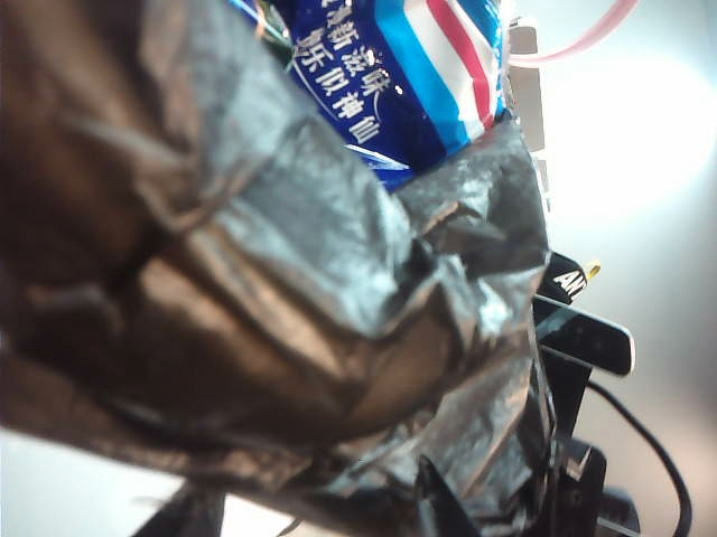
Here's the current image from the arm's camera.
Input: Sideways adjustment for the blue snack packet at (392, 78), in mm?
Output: 16 mm right, roughly.
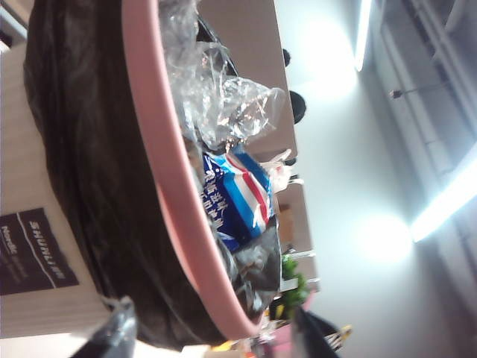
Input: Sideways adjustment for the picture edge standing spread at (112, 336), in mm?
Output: 24 mm left, roughly.
